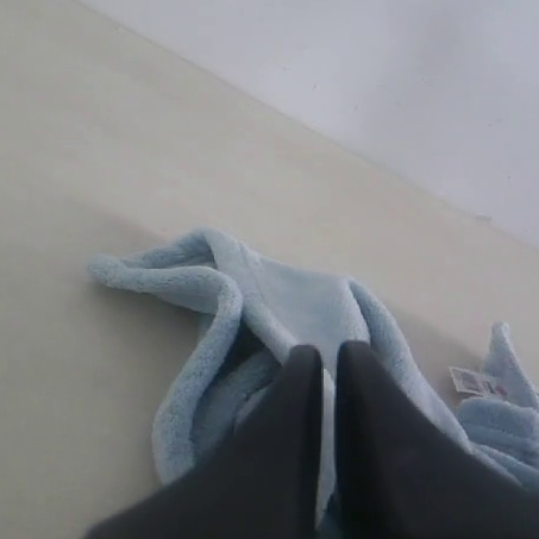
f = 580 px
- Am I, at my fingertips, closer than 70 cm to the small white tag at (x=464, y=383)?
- yes
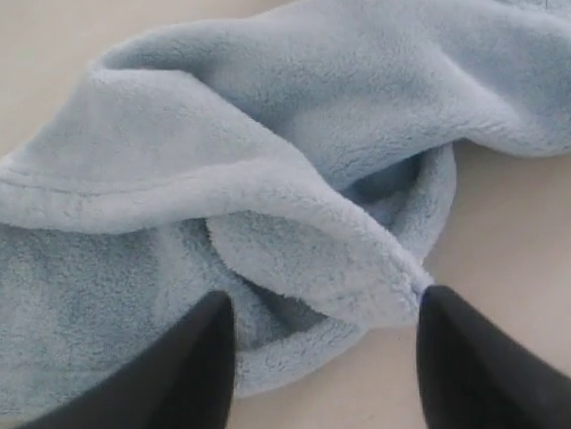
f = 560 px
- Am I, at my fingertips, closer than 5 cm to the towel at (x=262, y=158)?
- no
